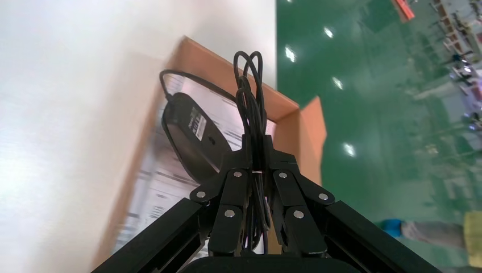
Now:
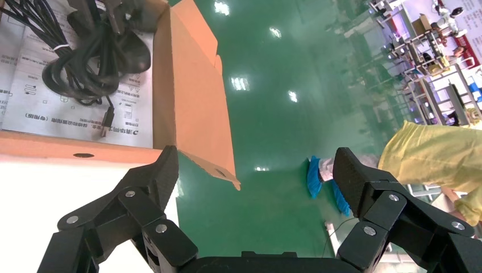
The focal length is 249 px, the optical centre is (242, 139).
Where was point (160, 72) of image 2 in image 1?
hidden
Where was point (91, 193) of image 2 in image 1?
out of view
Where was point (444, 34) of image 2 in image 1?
out of view
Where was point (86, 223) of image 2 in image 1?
on the gripper
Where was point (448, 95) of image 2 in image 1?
out of view
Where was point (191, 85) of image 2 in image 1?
hidden
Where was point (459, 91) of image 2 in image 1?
out of view
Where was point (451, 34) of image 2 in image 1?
out of view
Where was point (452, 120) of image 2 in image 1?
out of view
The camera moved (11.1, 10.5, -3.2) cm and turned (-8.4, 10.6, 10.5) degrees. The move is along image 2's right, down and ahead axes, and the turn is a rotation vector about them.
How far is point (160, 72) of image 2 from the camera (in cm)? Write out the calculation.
Same point in image 1: hidden, so can't triangulate
Estimated depth: about 33.4 cm
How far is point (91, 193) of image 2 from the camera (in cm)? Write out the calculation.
Same point in image 1: out of view, so can't triangulate
Estimated depth: about 26.0 cm
